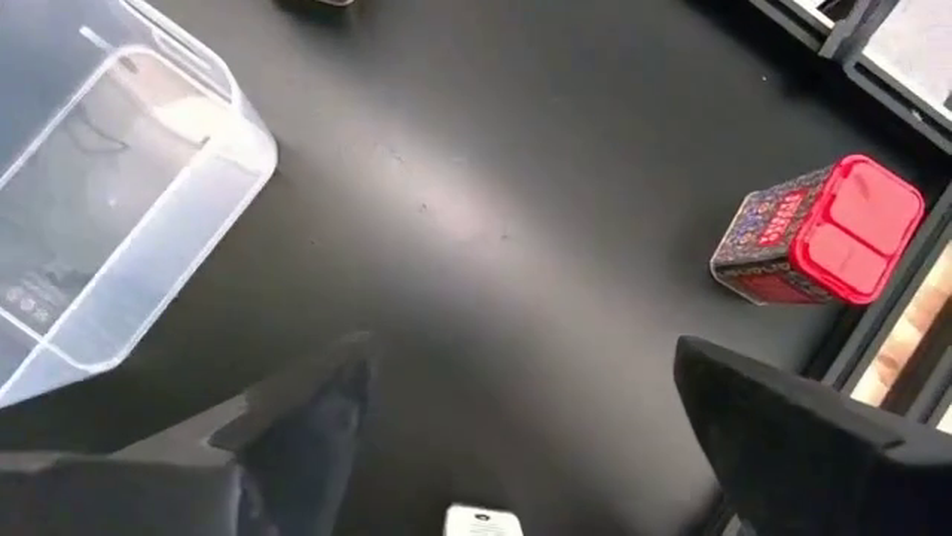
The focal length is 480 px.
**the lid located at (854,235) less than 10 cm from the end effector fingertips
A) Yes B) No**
B

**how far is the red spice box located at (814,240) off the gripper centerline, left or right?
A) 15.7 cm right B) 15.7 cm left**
A

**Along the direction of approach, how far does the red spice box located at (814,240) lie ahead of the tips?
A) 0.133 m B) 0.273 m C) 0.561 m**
A

